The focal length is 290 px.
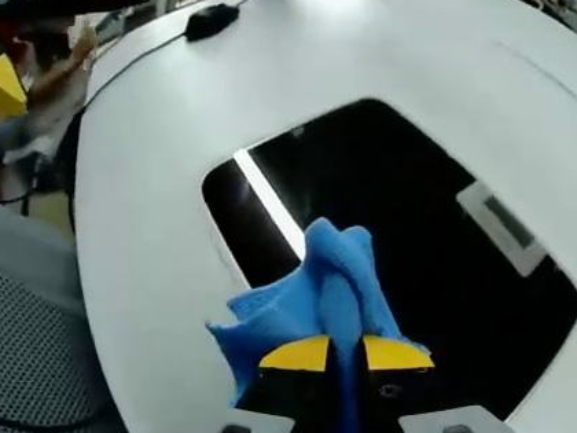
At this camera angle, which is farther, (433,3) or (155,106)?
(433,3)

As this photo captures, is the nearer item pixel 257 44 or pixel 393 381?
pixel 393 381

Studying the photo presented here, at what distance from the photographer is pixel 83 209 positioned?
19.8 cm

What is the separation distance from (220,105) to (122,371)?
21.9 cm

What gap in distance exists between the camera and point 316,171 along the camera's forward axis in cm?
18.3

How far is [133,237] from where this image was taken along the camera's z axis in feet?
0.582

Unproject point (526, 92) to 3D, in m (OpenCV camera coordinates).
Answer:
(0.265, -0.142, 0.224)

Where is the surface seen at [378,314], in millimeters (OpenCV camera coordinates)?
(36, 41, 112)

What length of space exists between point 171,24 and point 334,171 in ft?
1.526

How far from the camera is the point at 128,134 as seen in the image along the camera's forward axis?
240 millimetres

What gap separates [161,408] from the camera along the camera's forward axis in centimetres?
12.0

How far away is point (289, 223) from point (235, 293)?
0.162 ft

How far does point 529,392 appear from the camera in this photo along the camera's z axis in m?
0.092

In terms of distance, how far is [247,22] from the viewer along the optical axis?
35.4 cm

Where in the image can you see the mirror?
[425,231]

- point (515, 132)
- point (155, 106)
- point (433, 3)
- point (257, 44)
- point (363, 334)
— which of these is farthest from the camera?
point (433, 3)

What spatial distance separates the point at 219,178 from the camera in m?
0.189

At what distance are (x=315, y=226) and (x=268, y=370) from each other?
6.1cm
